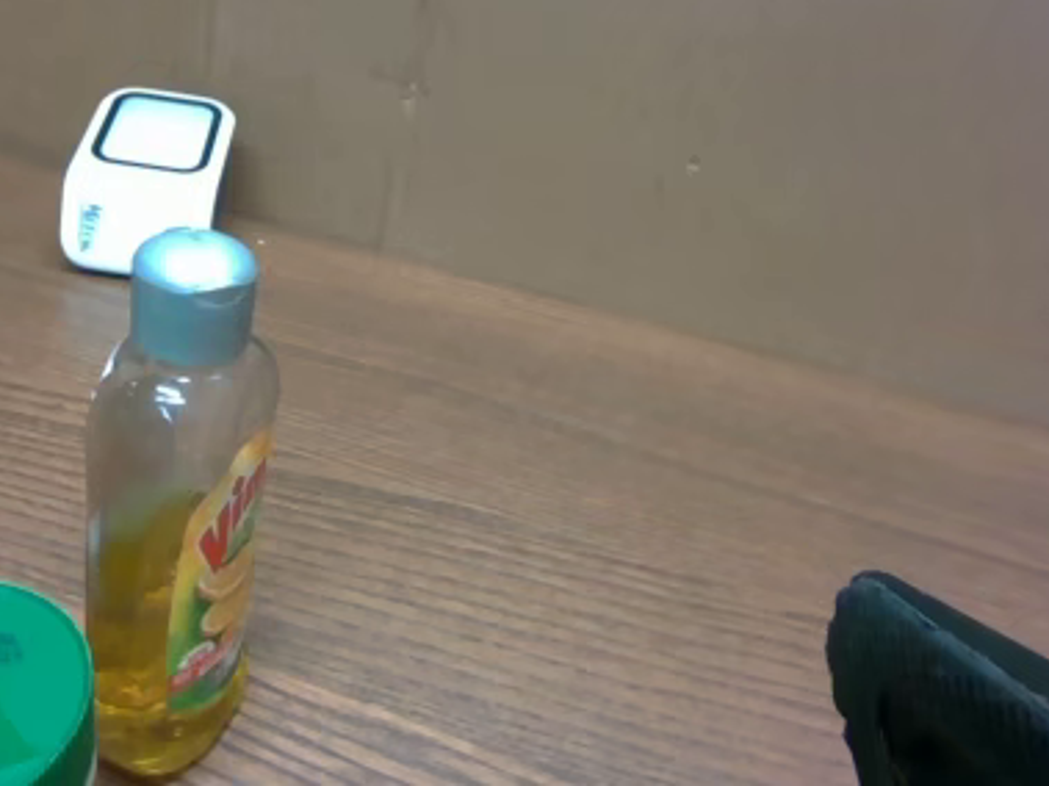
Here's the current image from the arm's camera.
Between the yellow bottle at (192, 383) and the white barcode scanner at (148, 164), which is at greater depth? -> the white barcode scanner
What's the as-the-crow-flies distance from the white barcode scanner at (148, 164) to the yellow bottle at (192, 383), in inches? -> 14.1in
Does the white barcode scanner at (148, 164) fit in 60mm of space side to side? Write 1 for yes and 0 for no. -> 0
